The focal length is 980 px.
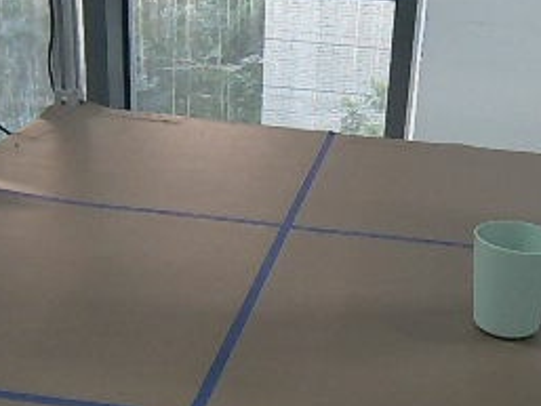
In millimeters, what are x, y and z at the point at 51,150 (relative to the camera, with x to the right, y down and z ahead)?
(-269, -63, 1251)

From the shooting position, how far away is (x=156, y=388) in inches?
28.23

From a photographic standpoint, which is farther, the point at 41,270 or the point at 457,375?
the point at 41,270

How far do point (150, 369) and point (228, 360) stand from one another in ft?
0.20

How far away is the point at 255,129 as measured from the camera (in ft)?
4.60

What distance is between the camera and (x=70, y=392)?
2.315ft

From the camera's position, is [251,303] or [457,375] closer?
[457,375]

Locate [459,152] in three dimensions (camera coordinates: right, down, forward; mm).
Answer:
(261, -70, 1348)

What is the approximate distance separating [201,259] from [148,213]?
0.13 metres

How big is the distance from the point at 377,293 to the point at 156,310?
204 mm

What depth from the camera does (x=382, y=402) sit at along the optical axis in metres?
0.71

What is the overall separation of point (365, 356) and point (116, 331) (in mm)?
203

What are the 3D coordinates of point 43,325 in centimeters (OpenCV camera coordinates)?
(-18.4, 10.0, 80.5)

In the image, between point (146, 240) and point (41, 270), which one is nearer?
point (41, 270)

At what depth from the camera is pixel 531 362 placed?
77.9cm

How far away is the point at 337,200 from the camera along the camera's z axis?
3.711 feet

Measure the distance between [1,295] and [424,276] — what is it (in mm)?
388

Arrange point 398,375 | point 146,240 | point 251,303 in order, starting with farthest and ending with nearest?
point 146,240 → point 251,303 → point 398,375

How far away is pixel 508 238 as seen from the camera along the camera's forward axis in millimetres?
847

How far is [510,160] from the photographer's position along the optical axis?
4.365 ft

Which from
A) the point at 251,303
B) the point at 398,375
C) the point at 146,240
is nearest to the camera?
the point at 398,375

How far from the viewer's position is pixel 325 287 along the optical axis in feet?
2.96

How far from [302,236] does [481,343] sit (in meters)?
0.27
